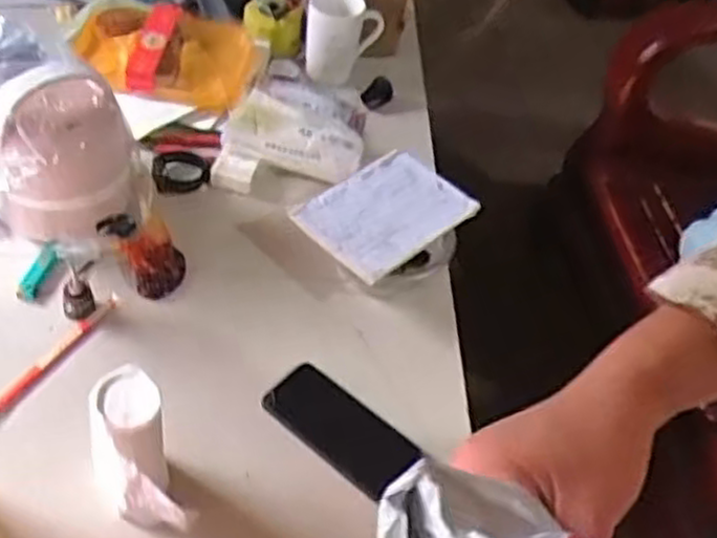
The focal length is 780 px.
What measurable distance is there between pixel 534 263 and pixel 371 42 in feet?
1.45

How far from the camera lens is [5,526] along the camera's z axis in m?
0.66

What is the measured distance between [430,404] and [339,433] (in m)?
0.10

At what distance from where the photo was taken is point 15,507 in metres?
0.67

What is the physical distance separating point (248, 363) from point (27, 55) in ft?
1.27

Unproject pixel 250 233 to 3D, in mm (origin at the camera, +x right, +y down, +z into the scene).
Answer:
(-130, -42, 924)

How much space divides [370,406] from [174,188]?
360mm

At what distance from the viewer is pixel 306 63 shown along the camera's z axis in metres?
1.10

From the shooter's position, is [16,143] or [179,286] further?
[179,286]

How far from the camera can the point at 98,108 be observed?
801 mm

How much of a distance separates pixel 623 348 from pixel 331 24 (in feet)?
2.49

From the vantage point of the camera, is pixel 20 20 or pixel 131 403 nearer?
pixel 131 403

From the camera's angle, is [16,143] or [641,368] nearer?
[641,368]

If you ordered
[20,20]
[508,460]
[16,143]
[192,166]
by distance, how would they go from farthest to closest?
[20,20] > [192,166] > [16,143] > [508,460]

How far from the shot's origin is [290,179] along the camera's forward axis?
97.0cm

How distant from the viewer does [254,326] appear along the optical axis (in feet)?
2.77

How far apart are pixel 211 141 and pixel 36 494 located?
494 millimetres

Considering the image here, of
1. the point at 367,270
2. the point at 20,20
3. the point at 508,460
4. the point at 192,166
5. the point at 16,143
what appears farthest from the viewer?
the point at 20,20

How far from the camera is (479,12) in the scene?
227.7 cm

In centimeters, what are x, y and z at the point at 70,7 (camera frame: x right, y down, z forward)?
(-40.8, -37.0, 107.6)

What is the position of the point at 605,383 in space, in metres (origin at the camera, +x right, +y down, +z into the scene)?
(0.117, 0.054, 0.384)

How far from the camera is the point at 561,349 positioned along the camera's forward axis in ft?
4.43

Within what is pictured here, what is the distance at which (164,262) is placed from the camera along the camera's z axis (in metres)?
0.86
